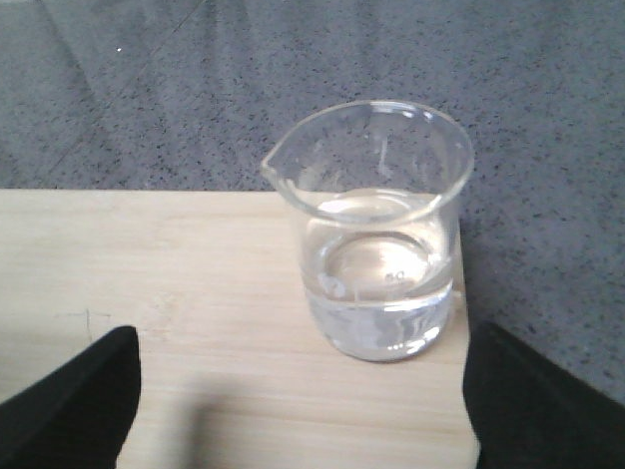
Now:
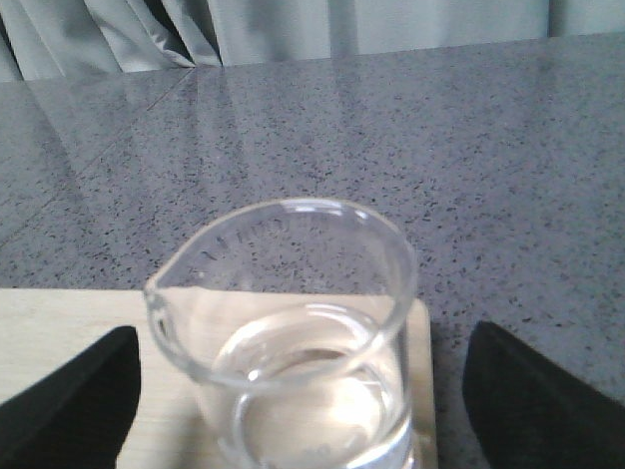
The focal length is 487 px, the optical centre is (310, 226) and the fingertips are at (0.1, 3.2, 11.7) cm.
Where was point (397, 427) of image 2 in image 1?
[440, 281]
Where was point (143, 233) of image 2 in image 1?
[192, 146]
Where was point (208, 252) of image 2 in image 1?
[302, 143]
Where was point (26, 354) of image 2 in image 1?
[119, 241]
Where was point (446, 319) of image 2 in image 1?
[468, 216]
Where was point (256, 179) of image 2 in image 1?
[289, 98]
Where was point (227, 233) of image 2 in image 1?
[317, 128]
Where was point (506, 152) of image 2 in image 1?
[523, 74]
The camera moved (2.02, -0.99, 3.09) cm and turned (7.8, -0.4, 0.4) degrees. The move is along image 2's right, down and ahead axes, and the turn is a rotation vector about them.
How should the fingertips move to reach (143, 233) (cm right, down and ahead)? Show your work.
Same point in image 1: (192, 146)
Lens distortion: small
Without the rotation = (192, 146) rotated by (-7.8, 0.4, -0.4) degrees = (197, 214)
Shift in x = 197 - 143 = 54 px
Pixels from centre = 197 - 310 = -113 px
Depth = (focal length * move right - pixels from centre * move ahead) / shift = (487 * 2.02 - (-113) * 3.09) / 54 = (983.74 - (-349.17)) / 54 = 1332.91 / 54 = 24.7 cm
Right of the camera = (x - centre x) * depth / focal length = (143 - 310) * 24.7 / 487 = -8.5 cm
Down from the camera = (y - centre y) * depth / focal length = (233 - 226) * 24.7 / 487 = 0.4 cm
From the fingertips = (right, down, depth) - fingertips = (-8.5, 0.4, 24.7) - (0.1, 3.2, 11.7) = (-8.6, -2.8, 13.0) cm
If I closed now, would that point be between the fingertips? no
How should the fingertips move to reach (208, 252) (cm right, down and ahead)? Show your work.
Same point in image 1: (302, 143)
Lens distortion: small
Without the rotation = (302, 143) rotated by (-7.8, 0.4, -0.4) degrees = (305, 210)
Shift in x = 305 - 208 = 97 px
Pixels from centre = 305 - 310 = -5 px
Depth = (focal length * move right - pixels from centre * move ahead) / shift = (487 * 2.02 - (-5) * 3.09) / 97 = (983.74 - (-15.45)) / 97 = 999.19 / 97 = 10.3 cm
Right of the camera = (x - centre x) * depth / focal length = (208 - 310) * 10.3 / 487 = -2.2 cm
Down from the camera = (y - centre y) * depth / focal length = (252 - 226) * 10.3 / 487 = 0.5 cm
From the fingertips = (right, down, depth) - fingertips = (-2.2, 0.5, 10.3) - (0.1, 3.2, 11.7) = (-2.3, -2.7, -1.4) cm
If I closed now, would that point be between the fingertips? no
